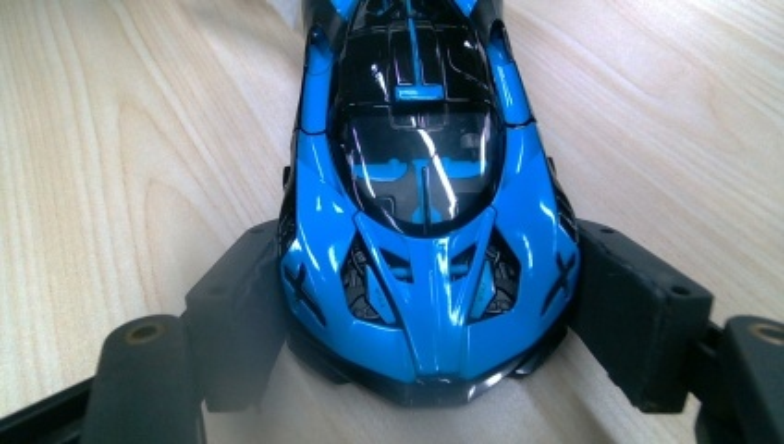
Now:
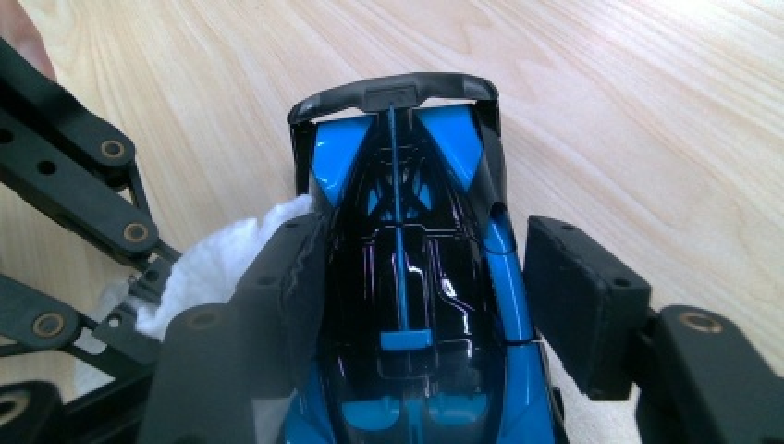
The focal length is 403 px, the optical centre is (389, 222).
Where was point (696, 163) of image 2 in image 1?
[674, 50]
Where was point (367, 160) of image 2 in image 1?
out of view
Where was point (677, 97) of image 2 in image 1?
[661, 0]
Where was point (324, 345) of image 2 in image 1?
[331, 117]
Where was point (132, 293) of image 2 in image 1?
moved
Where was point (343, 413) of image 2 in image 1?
[347, 167]
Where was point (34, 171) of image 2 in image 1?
moved
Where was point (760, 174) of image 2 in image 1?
[730, 61]
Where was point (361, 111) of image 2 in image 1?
out of view
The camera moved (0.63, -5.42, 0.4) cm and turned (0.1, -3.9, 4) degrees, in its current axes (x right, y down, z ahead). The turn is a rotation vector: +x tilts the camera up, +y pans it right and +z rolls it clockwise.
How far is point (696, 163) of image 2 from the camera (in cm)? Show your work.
In image 1: (674, 50)
Lens distortion: small
With the camera's turn undone = (674, 50) rotated by (-0.1, 3.9, -4) degrees = (703, 20)
Parallax in y = 20 - 163 = -143 px
Pixels from centre = 20 - 222 = -202 px
Depth = (focal length * move down - pixels from centre * move ahead) / parallax = (403 * (-5.42) - (-202) * 0.4) / (-143) = (-2184.26 - (-80.8)) / (-143) = -2103.46 / (-143) = 14.7 cm
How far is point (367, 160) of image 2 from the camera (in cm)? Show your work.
In image 1: out of view, so can't triangulate
Estimated depth ~ 10.6 cm
